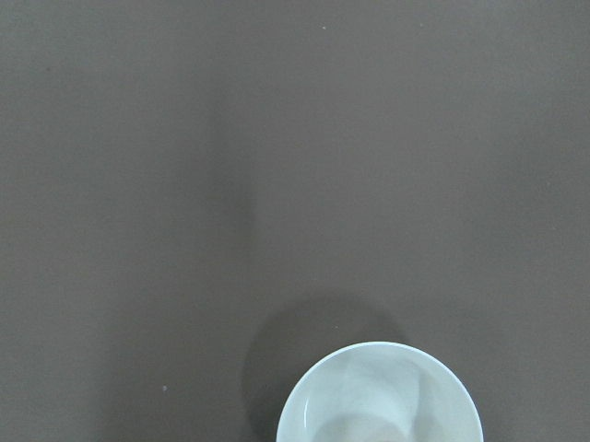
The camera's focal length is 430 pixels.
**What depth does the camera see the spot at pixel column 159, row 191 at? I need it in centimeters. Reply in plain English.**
The depth of the spot at pixel column 159, row 191 is 30.1 cm.

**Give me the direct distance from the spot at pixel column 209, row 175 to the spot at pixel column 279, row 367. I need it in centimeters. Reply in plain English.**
Between the spot at pixel column 209, row 175 and the spot at pixel column 279, row 367, the distance is 14.1 cm.

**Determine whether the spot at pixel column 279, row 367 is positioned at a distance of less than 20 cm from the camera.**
no

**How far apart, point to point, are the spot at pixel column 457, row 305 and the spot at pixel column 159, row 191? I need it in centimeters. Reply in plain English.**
The segment joining the spot at pixel column 457, row 305 and the spot at pixel column 159, row 191 has a length of 22.1 cm.

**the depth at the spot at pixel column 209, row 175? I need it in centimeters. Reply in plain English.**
The z-distance from the camera to the spot at pixel column 209, row 175 is 30.1 cm.

